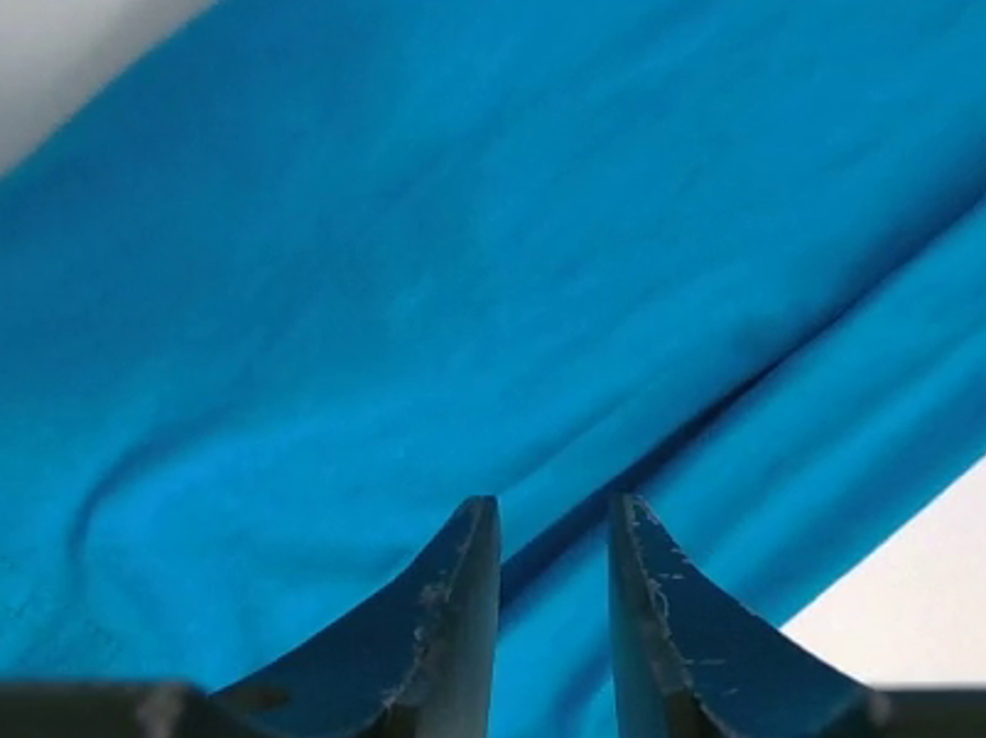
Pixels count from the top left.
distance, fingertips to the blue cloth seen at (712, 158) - 8.8 cm
